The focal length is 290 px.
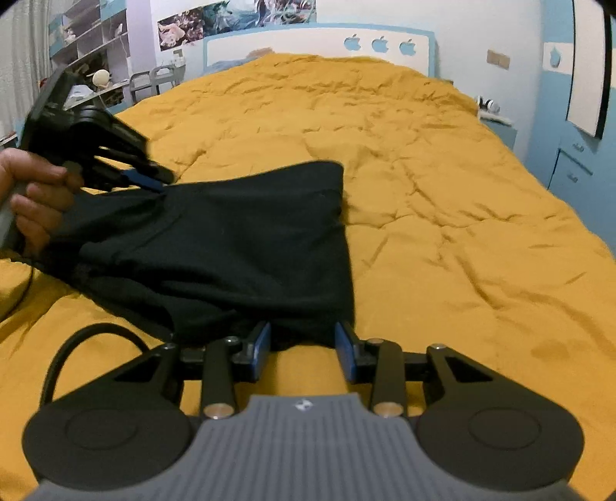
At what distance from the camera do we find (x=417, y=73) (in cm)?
114.1

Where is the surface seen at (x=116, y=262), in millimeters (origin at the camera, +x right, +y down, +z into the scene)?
(-128, 3, 169)

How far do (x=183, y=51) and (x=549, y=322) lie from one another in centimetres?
257.9

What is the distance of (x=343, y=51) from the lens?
1517 millimetres

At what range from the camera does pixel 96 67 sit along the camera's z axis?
6.035ft

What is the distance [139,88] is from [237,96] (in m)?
1.128

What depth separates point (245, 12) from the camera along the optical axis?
1.474 meters

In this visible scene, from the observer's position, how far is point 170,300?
0.152 metres

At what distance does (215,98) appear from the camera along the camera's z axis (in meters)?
1.084

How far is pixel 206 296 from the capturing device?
6.08 inches

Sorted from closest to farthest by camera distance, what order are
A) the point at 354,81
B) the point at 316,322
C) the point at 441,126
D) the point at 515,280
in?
the point at 316,322 → the point at 515,280 → the point at 441,126 → the point at 354,81

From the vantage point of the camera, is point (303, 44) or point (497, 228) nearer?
point (497, 228)

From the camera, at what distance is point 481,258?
0.218 meters

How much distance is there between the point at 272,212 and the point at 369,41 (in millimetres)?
1876

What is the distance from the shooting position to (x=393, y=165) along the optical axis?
1.287 ft

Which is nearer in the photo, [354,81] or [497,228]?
[497,228]

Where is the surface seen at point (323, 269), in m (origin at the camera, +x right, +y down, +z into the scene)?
(0.012, 0.007, 0.172)

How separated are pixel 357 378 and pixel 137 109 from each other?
4.288ft

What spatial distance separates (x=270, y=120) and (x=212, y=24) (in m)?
1.782

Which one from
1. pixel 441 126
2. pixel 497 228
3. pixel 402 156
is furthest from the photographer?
pixel 441 126

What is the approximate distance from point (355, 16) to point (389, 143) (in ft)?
5.372

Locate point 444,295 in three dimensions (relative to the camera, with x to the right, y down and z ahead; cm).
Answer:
(10.0, 2.6, 19.0)
